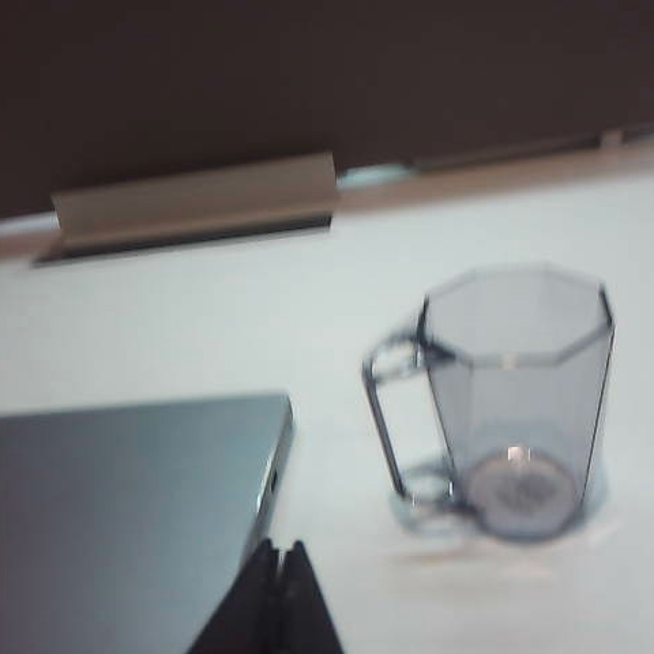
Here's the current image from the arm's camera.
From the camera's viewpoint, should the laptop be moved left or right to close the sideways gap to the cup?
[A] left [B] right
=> [B] right
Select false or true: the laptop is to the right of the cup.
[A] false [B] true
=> [A] false
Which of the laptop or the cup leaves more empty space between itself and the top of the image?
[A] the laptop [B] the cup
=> [A] the laptop
